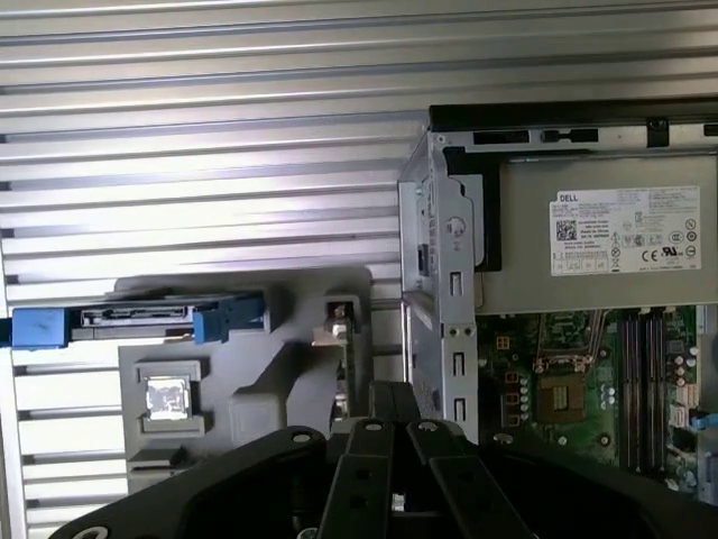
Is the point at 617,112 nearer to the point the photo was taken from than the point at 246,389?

yes

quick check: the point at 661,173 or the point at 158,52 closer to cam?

The nearer one is the point at 661,173.

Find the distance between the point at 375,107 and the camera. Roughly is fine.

It's 15 in away.

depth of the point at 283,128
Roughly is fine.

Close to 15 in.

